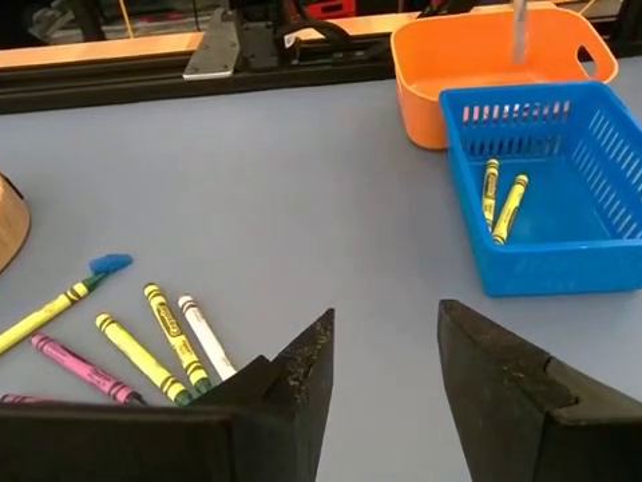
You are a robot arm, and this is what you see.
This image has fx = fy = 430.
[request] How far apart are the point at (515, 185) and the point at (44, 375) in real space, point to point?
[reply] 31.2 cm.
[request] From where this photo was taken, how far away is the point at (515, 185)?
[reply] 29.4 cm.
[request] Tell me: the point at (443, 95) or the point at (44, 375), which is nearer the camera?
[reply] The point at (44, 375).
[request] Depth to the point at (605, 28), please.
[reply] 43.5 cm.
[request] How far into the scene is the point at (191, 247), counting from the camera?
[reply] 29.8 cm.
